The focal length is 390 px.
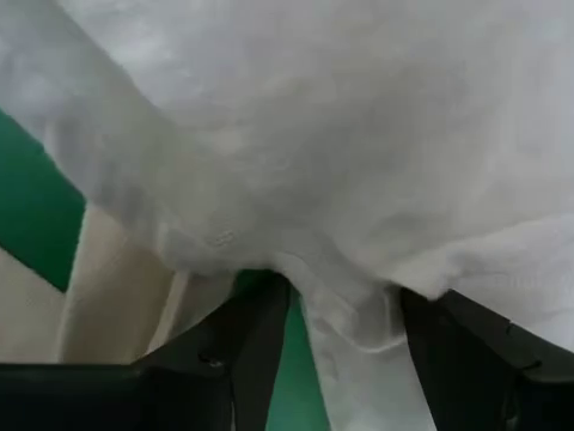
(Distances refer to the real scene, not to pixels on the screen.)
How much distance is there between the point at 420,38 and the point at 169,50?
0.06 m

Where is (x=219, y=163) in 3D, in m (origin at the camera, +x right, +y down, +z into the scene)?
(-0.016, -0.013, 0.094)

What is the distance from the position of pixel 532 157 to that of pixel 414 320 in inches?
1.96

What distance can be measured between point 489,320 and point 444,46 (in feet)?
0.20

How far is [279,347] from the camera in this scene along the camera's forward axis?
0.313 feet

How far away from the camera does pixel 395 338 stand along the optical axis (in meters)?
0.10

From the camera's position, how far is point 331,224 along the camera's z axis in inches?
3.86

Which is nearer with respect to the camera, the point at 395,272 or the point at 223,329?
the point at 223,329

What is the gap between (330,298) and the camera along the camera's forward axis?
101 millimetres

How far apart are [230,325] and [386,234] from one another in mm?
47

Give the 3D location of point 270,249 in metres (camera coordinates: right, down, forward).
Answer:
(-0.004, 0.009, 0.097)

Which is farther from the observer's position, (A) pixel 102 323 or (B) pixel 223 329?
(A) pixel 102 323

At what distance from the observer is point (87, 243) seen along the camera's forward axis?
9.1cm

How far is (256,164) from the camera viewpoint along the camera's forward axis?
9.3 centimetres

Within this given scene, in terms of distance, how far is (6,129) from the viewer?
0.09m

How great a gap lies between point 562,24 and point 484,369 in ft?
0.26

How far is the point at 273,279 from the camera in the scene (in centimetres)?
9.5

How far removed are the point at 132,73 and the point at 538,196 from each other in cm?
10.3

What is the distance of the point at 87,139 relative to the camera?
0.09 m

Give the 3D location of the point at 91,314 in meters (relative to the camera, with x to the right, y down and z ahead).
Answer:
(-0.047, 0.024, 0.094)
